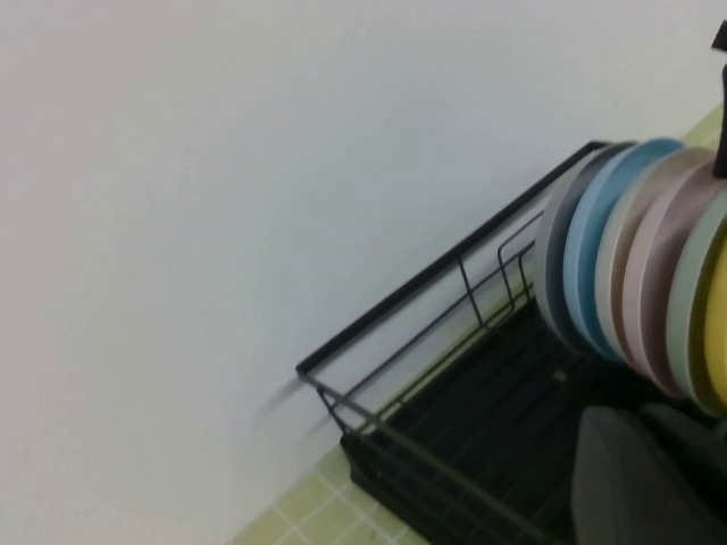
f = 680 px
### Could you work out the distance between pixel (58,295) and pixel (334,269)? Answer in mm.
216 mm.

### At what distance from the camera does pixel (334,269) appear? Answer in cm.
56.7 cm.

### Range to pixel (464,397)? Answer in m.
0.664 m.

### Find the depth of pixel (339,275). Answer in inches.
22.5 in.

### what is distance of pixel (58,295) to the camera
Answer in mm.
431 mm.

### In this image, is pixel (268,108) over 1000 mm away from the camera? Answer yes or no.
No.

